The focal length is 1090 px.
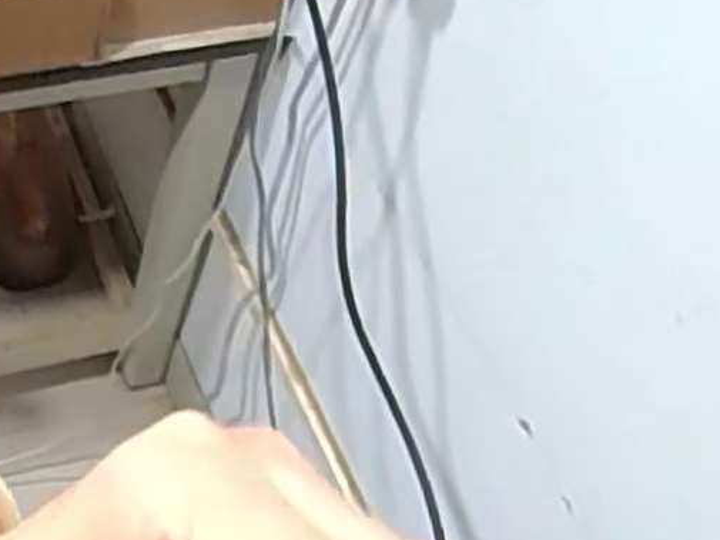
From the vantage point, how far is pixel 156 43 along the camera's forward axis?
3.155ft

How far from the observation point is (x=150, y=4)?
0.938 m

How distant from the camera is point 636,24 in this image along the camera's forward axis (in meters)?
0.902

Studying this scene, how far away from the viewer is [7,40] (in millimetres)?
871

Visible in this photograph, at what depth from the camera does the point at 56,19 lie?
86.8cm

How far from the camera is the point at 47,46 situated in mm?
894

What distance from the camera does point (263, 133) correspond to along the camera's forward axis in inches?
41.84

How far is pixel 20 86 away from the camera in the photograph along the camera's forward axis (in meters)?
0.922
